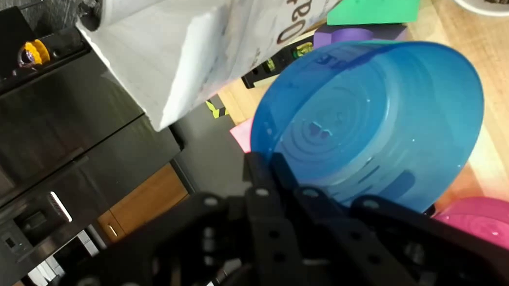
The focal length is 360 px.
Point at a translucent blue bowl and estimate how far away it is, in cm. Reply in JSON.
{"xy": [369, 113], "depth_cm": 20.3}
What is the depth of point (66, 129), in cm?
230.6
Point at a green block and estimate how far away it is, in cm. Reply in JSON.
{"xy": [382, 2], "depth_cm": 31.7}
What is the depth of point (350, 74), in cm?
18.9
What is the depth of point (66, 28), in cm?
276.9
